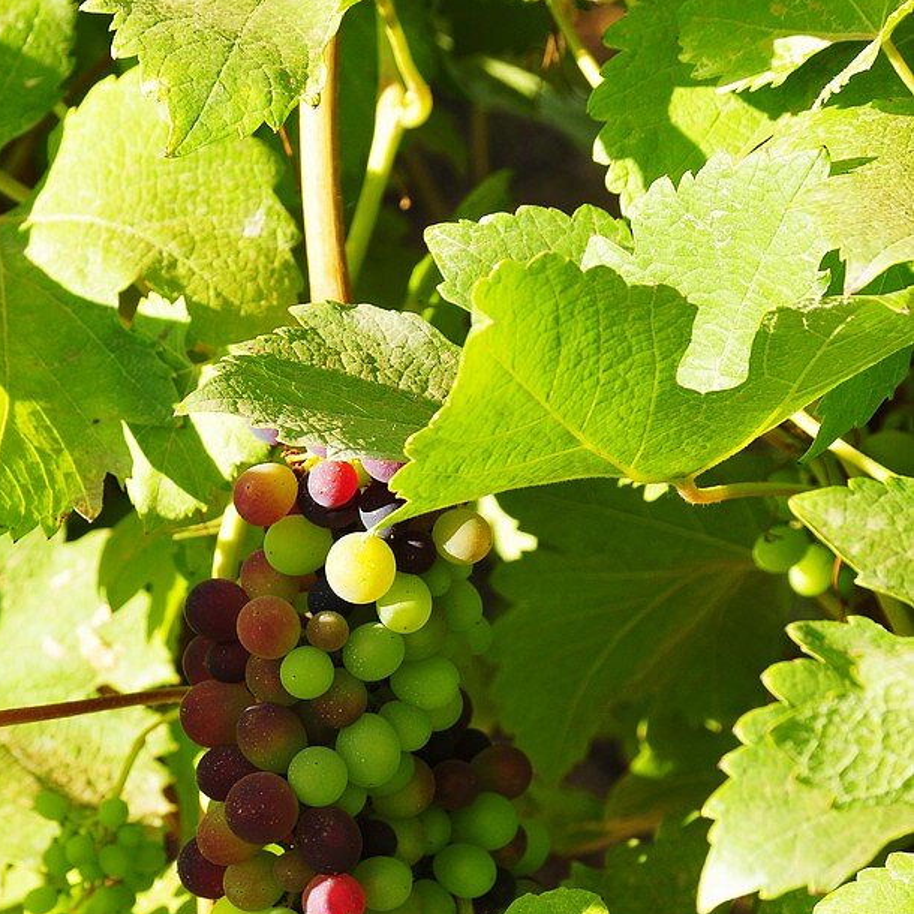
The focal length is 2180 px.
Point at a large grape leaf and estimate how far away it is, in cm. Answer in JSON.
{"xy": [628, 613], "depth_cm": 70.2}
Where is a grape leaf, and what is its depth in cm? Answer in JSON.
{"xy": [616, 382], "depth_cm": 45.8}
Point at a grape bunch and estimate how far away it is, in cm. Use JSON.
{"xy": [339, 772], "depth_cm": 51.2}
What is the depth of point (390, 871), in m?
0.523
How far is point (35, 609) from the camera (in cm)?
69.2
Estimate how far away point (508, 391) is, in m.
0.448
